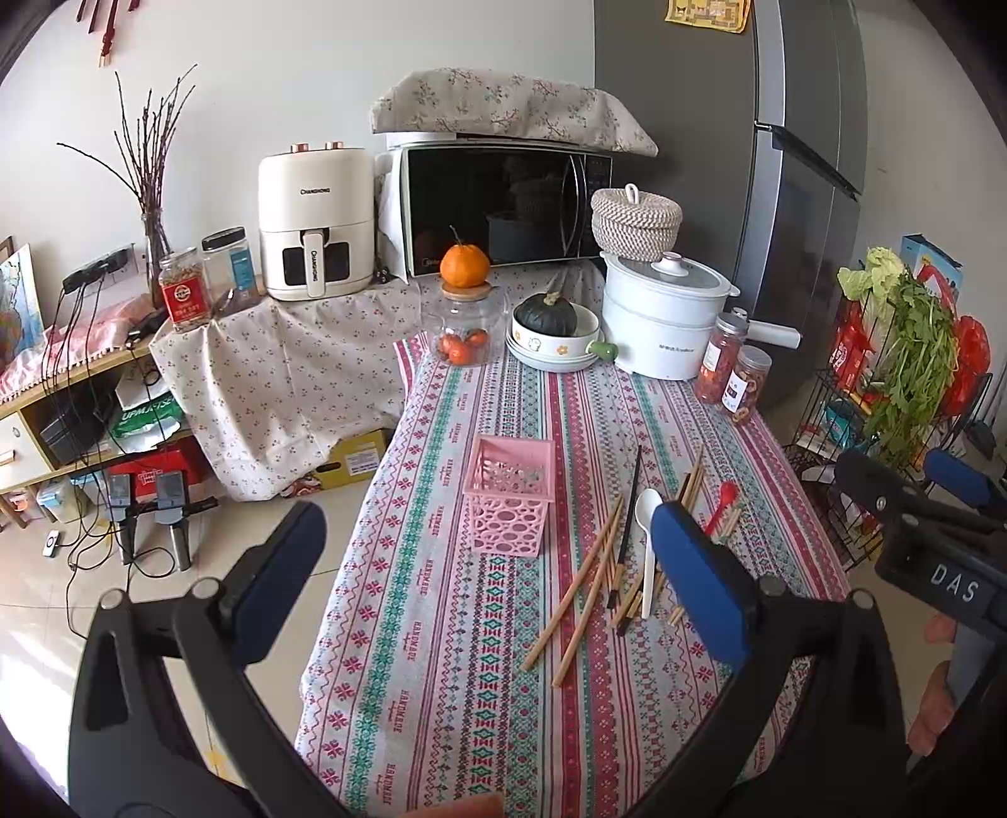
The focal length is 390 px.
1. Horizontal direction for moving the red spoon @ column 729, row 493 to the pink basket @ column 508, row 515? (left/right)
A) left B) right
A)
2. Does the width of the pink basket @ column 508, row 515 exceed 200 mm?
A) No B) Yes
A)
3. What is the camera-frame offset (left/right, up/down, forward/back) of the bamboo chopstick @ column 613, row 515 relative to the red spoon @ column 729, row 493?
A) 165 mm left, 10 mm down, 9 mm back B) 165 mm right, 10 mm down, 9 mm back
A)
